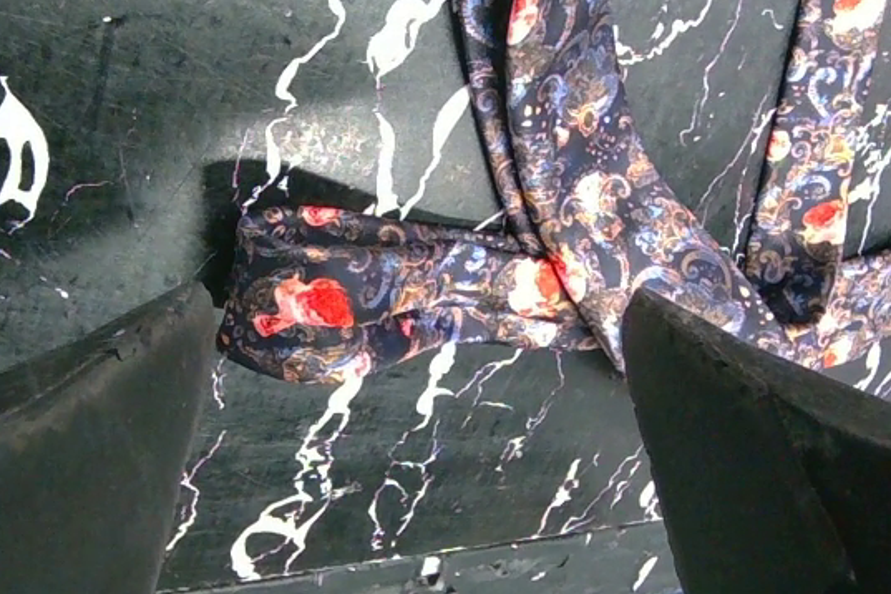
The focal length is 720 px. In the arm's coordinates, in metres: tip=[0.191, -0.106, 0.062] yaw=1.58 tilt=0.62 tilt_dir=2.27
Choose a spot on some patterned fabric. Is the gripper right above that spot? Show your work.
Patterned fabric: pixel (359, 287)
Where the gripper would land: (368, 250)
Offset right in the picture ≈ -0.004 m
Offset up in the picture ≈ -0.007 m
Picture right, in the arm's axes = (cos(yaw), sin(yaw)) = (cos(1.58), sin(1.58)) = (-0.009, 1.000)
Picture up, in the arm's axes = (-sin(yaw), cos(yaw)) = (-1.000, -0.009)
Move = offset right × picture right + offset up × picture up = -0.004 × (-0.009, 1.000) + (-0.007) × (-1.000, -0.009) = (0.007, -0.004) m
Goal = tip + move = (0.191, -0.106) + (0.007, -0.004) = (0.198, -0.110) m
Distance to move = √(0.007² + (-0.004)²) = 0.008 m
Lined up (within 0.02 m)? 0.008 < 0.02, so yes
